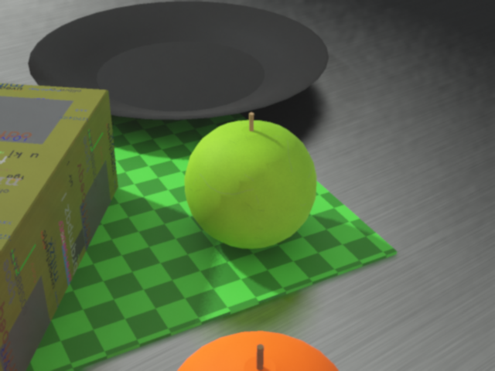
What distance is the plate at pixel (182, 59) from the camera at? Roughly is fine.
Approximately 65 centimeters
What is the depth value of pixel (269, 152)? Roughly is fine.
Approximately 39 centimeters
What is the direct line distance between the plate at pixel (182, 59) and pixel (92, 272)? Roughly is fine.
Approximately 29 centimeters
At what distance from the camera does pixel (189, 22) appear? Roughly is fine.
Approximately 69 centimeters
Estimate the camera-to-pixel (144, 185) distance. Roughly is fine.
Approximately 48 centimeters
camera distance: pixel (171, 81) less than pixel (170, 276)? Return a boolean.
False
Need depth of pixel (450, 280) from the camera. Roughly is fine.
Approximately 41 centimeters
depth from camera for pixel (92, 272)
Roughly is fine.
Approximately 41 centimeters
